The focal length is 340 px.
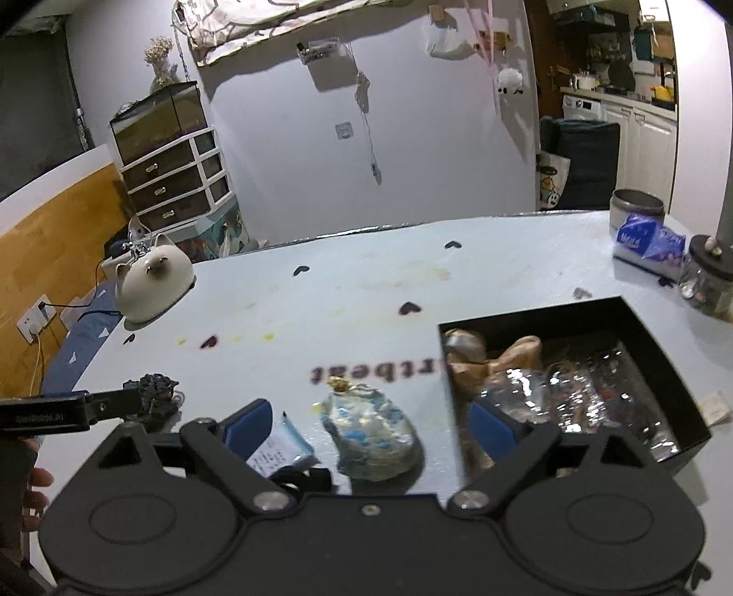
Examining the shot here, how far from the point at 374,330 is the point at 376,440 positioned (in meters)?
0.189

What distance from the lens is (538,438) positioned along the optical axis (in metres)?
0.076

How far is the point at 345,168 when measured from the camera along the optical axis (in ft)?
3.797

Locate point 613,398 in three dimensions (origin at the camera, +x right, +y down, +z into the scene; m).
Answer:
(0.228, 0.076, 0.260)

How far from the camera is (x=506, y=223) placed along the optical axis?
0.584 m

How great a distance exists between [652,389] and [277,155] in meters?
1.286

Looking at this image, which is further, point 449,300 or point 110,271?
point 110,271

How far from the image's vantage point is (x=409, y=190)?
1193 millimetres

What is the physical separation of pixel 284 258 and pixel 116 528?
2.066 feet

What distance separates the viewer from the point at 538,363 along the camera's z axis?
27.8 centimetres

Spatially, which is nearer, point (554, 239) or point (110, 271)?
point (554, 239)

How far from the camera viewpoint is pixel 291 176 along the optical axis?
3.902 ft

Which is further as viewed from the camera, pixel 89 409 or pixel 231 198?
pixel 231 198

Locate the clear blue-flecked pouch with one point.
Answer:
(371,431)

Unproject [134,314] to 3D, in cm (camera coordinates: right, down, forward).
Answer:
(-46.4, -0.7, 54.3)

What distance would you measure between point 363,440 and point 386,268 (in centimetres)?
33.4

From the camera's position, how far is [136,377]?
1.436 feet

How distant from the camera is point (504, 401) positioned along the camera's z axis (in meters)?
0.260
